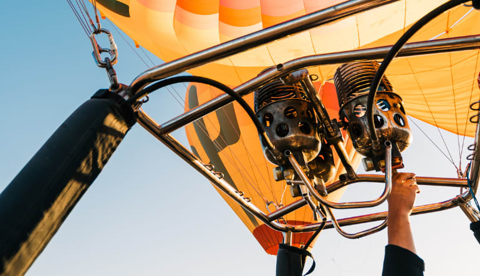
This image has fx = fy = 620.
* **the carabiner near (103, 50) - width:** 0.08 m
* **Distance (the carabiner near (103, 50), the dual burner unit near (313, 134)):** 0.72 m
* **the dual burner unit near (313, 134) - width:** 0.47 m
